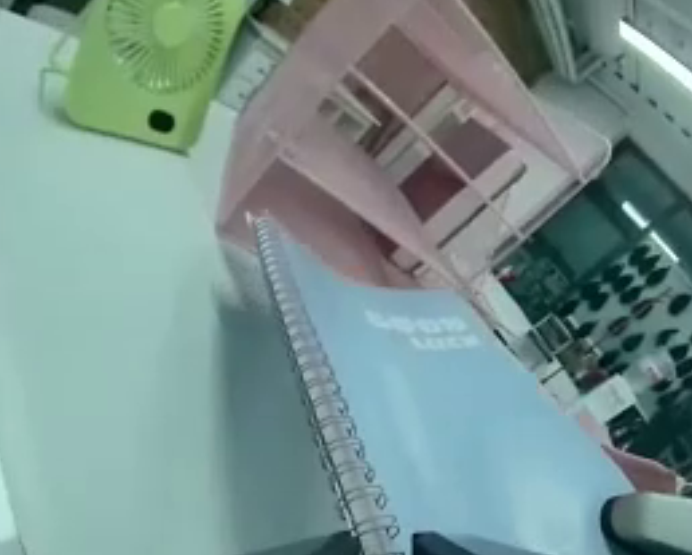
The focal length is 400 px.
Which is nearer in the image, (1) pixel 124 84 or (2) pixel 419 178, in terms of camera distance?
(1) pixel 124 84

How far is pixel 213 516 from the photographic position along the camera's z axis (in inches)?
6.15

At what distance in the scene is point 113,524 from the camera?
0.129 metres

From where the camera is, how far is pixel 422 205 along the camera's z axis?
54.0 cm

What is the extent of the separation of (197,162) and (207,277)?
0.159 m

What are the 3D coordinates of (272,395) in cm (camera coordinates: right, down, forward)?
(-4.5, 7.0, 23.4)

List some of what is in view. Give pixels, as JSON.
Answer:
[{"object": "organizer", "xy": [400, 113]}]

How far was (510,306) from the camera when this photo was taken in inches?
165.71

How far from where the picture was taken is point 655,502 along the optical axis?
127 mm

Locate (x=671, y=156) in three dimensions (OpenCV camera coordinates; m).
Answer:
(3.152, -1.296, 3.275)

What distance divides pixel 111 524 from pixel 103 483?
17 mm

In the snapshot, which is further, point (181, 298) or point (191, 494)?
point (181, 298)

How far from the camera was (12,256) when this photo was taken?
7.05 inches

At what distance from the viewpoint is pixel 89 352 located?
0.176 meters

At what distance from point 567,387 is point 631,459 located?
2.610m

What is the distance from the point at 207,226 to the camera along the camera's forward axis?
1.040 ft

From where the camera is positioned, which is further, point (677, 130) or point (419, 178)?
point (677, 130)

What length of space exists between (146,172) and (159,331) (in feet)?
0.518
